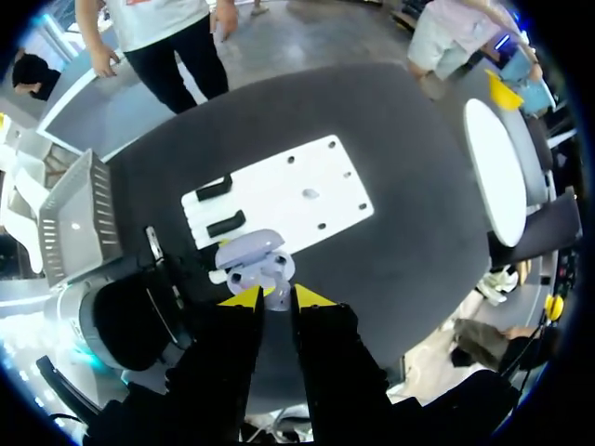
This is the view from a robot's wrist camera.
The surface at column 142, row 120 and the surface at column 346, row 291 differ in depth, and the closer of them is the surface at column 346, row 291.
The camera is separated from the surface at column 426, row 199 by 328 millimeters.
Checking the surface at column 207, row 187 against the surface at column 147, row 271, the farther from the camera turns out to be the surface at column 207, row 187.
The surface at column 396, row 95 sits 353 millimeters from the camera.
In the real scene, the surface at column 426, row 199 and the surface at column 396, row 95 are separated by 261 millimeters, point to point.
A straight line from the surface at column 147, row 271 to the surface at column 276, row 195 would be 221 millimeters long.
